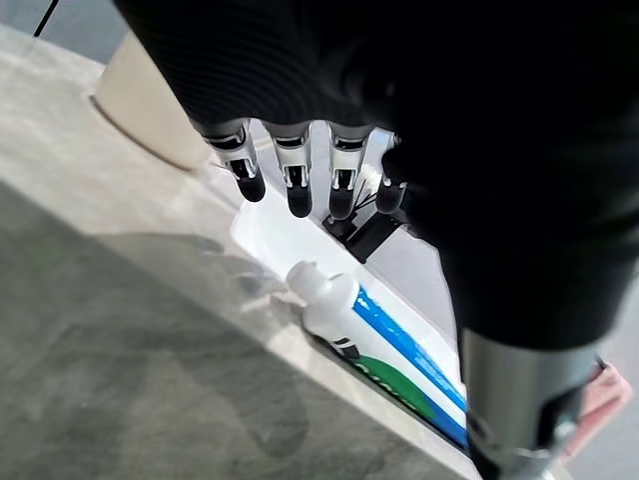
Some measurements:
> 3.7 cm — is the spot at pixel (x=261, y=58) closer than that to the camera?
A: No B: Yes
A
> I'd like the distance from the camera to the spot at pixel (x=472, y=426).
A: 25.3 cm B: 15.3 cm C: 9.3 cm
C
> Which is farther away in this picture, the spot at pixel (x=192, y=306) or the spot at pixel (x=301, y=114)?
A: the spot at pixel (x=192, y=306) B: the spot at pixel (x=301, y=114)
A
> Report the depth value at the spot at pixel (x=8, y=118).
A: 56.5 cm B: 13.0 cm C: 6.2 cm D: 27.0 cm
B
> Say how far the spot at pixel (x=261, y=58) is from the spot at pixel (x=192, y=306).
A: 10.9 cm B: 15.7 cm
A
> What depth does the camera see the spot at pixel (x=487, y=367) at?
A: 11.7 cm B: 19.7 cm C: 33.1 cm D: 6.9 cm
D
